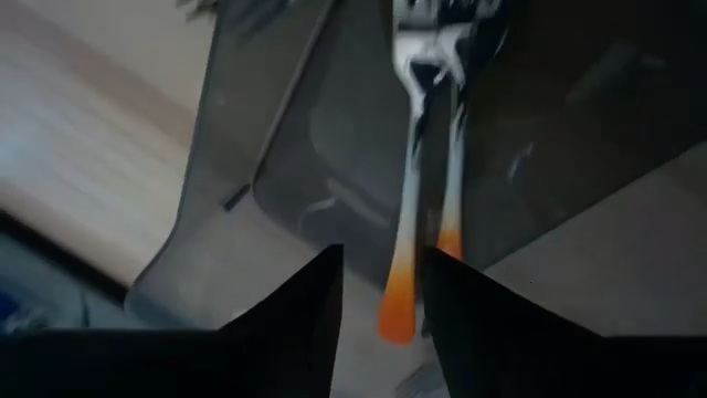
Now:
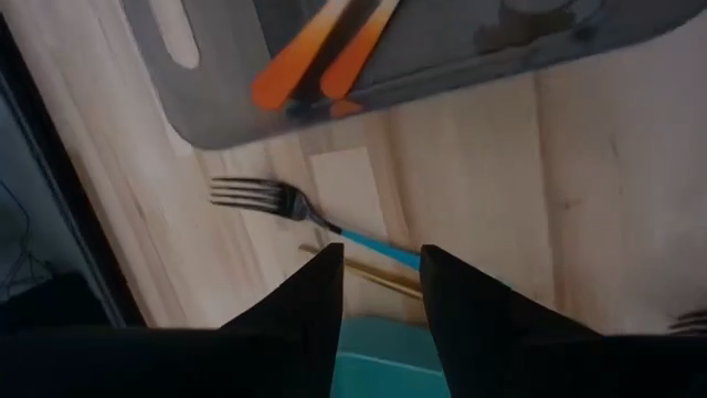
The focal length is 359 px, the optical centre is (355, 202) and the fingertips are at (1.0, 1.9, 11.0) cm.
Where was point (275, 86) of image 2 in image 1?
[401, 327]
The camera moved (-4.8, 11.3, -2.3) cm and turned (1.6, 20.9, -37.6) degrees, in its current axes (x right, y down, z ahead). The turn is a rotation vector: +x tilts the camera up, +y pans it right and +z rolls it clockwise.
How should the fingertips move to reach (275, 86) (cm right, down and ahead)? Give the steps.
Match in image 1: (401, 327)
Lens distortion: small
Without the rotation = (401, 327) rotated by (-1.6, -20.9, 37.6) degrees = (180, 304)
Disparity in y = 304 - 86 = 218 px
Pixels from centre = 304 - 202 = 102 px
Depth = (focal length * move down - pixels from centre * move ahead) / disparity = (359 * 11.3 - 102 * (-2.3)) / 218 = (4056.7 - (-234.6)) / 218 = 4291.3 / 218 = 19.7 cm
Right of the camera = (x - centre x) * depth / focal length = (275 - 355) * 19.7 / 359 = -4.4 cm
Down from the camera = (y - centre y) * depth / focal length = (86 - 202) * 19.7 / 359 = -6.4 cm
Offset = (right, down, depth) - fingertips = (-4.4, -6.4, 19.7) - (1.0, 1.9, 11.0) = (-5.4, -8.3, 8.7) cm
Between the fingers? no
